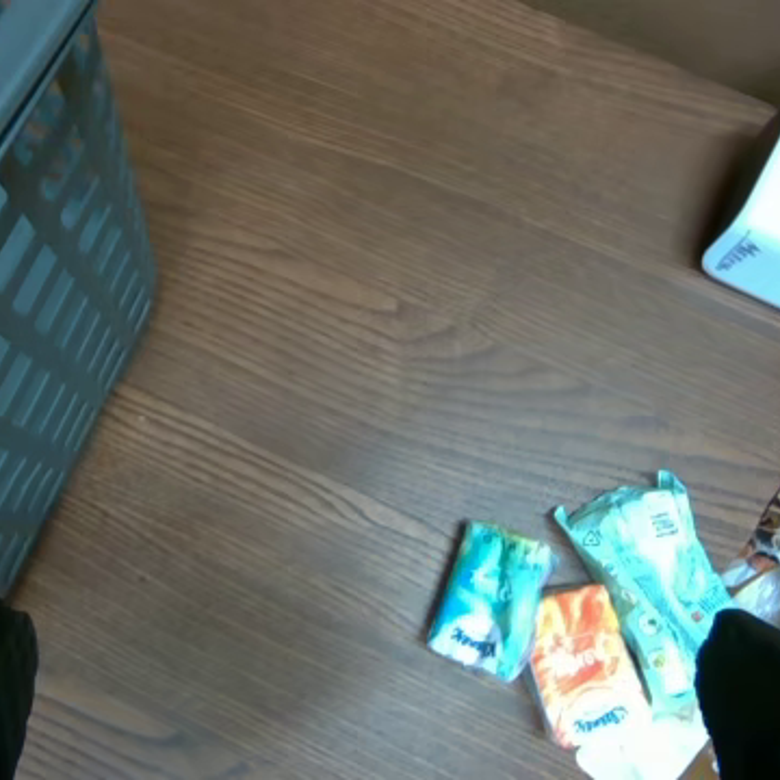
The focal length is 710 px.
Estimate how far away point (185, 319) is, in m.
0.45
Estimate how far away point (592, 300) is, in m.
0.46
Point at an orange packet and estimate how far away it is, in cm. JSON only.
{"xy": [581, 659], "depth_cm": 38.0}
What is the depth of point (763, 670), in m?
0.08
